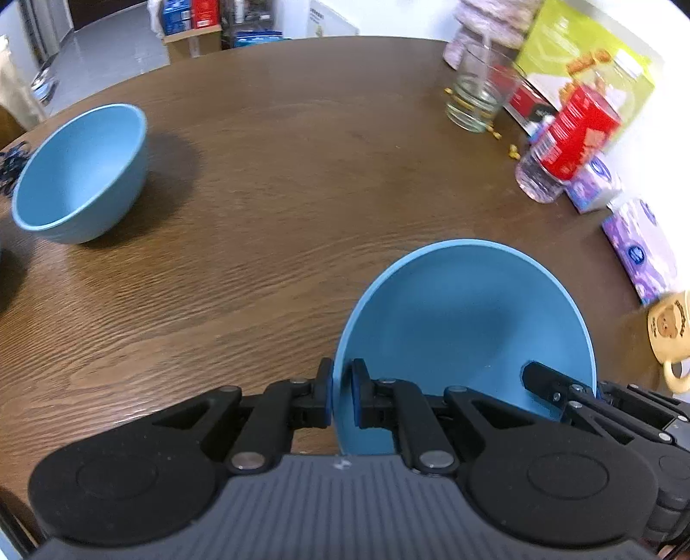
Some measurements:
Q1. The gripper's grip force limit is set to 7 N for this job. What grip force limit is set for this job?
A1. 7 N

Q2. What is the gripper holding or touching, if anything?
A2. The rim of a blue bowl

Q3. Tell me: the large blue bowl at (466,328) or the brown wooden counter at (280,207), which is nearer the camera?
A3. The large blue bowl.

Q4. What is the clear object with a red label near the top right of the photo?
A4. It is a plastic bottle.

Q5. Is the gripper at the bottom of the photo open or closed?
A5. Nearly closed

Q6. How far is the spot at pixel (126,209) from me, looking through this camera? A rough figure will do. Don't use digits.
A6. Twenty-two centimetres.

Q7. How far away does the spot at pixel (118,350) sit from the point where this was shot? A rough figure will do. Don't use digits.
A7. Twenty-one centimetres.

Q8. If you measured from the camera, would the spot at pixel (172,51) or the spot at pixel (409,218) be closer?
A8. The spot at pixel (409,218).

